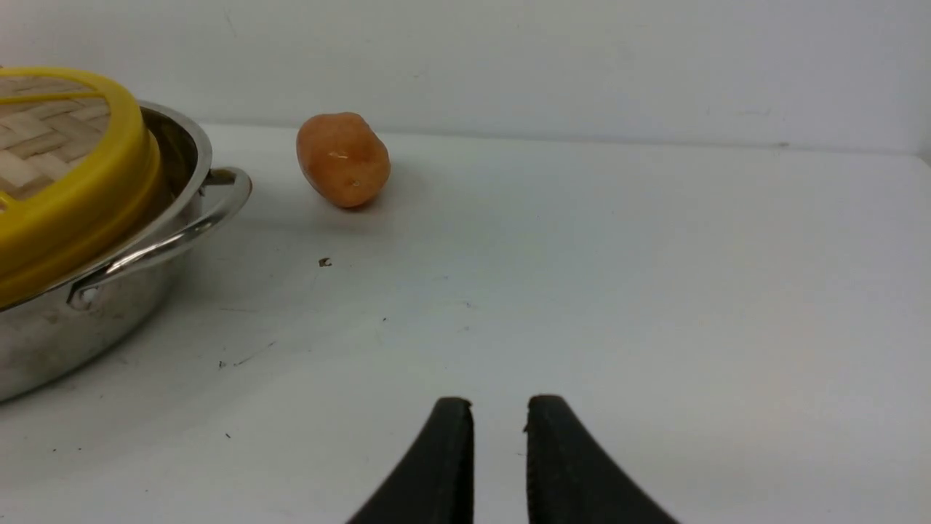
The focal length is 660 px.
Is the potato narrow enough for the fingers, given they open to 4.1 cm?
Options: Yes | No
No
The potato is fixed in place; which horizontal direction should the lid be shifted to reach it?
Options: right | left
right
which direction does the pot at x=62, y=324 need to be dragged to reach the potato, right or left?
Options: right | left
right
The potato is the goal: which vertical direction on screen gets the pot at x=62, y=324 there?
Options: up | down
up
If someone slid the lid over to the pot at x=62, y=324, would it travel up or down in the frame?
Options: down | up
down
